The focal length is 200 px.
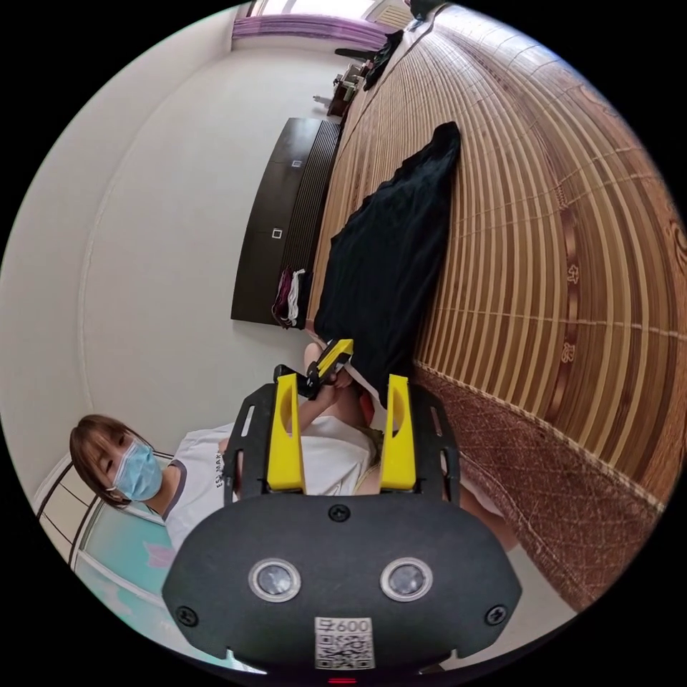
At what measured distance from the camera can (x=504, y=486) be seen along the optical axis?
0.162m

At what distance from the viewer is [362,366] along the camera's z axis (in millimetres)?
626

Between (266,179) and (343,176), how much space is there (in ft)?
5.372

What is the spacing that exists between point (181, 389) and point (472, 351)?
3.395 metres

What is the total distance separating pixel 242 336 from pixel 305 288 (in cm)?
121.8

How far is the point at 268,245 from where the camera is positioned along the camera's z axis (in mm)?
2221

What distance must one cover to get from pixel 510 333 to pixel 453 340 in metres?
0.103

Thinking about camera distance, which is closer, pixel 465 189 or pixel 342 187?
pixel 465 189

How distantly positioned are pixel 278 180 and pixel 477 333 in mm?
3048

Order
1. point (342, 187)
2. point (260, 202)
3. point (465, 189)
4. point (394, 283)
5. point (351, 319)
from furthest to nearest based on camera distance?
1. point (260, 202)
2. point (342, 187)
3. point (351, 319)
4. point (394, 283)
5. point (465, 189)

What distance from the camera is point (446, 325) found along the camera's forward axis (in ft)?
1.046

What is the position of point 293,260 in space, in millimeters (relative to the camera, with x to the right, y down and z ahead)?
(-629, -1154, 2326)

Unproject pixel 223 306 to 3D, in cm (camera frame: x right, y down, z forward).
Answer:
(-157.5, -60.5, 233.5)

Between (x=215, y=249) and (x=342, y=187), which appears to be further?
(x=215, y=249)

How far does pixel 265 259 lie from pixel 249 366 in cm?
141.4

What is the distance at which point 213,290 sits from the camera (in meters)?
2.253

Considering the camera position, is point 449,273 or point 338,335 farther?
point 338,335

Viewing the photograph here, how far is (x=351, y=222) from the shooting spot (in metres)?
0.867

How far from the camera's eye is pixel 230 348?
97.57 inches

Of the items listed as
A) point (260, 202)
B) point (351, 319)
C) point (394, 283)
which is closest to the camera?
point (394, 283)

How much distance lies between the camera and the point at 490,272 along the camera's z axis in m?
0.234

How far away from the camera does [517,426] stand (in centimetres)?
17.4

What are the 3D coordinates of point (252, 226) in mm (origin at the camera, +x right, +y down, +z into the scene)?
(-1170, -1605, 2128)
